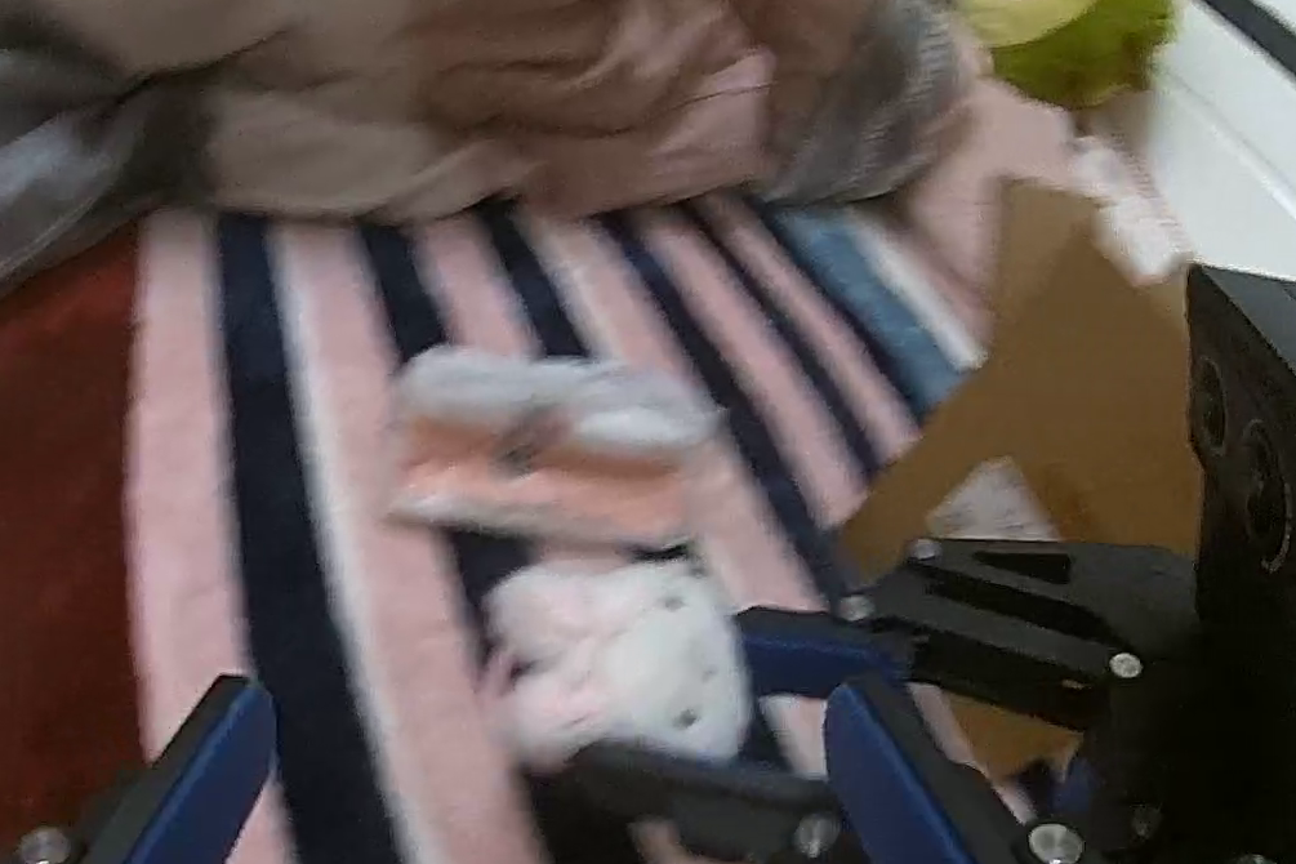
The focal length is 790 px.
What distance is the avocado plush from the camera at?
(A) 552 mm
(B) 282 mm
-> (A)
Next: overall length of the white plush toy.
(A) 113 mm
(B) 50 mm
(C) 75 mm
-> (B)
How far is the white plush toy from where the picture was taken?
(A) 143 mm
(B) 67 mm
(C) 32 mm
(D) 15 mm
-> (A)
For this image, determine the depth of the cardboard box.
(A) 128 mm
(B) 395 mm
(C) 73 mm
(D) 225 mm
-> (D)
